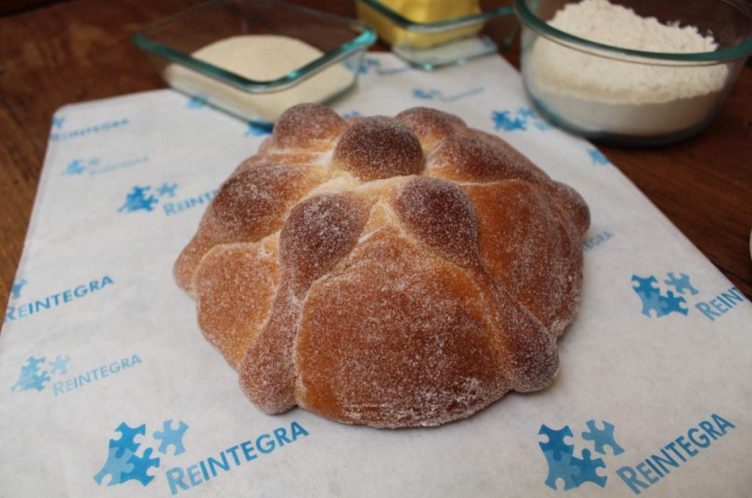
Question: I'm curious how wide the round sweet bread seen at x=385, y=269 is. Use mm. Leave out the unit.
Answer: 185

